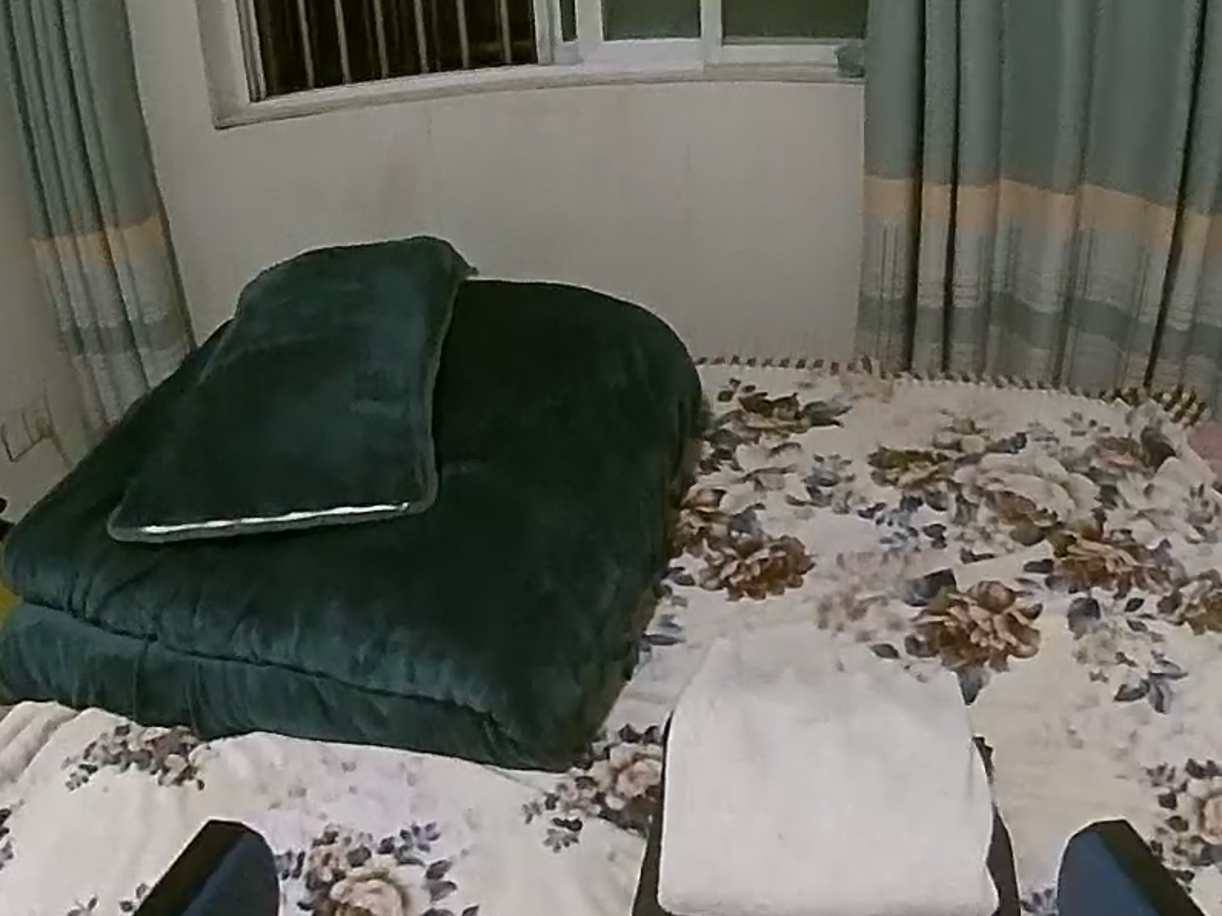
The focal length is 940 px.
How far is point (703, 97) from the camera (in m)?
1.611
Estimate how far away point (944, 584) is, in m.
1.128
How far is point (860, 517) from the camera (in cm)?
124.6
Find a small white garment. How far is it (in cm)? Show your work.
Position in the image: (826, 792)
Edge pixels: (664, 776), (987, 776)
Size in the image = 987 − 664 = 323 px
Actual size ≈ 26.1 cm
Depth = focal length × actual size ÷ size in the image = 940 × 26.1 ÷ 323 = 76.0 cm
